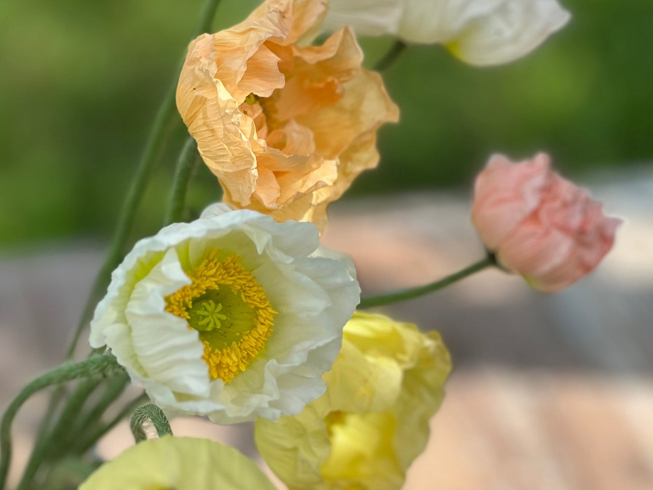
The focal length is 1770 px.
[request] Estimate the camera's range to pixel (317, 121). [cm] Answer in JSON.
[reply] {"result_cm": 46.9}
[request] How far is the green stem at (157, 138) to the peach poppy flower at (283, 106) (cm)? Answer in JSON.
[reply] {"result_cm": 3.6}
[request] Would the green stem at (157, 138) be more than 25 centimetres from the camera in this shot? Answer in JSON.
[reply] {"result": true}
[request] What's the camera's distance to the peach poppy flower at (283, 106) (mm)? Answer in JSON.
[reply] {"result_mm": 469}
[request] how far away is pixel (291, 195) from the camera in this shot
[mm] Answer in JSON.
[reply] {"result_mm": 431}
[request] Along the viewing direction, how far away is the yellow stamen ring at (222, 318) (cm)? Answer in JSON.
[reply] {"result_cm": 43.1}
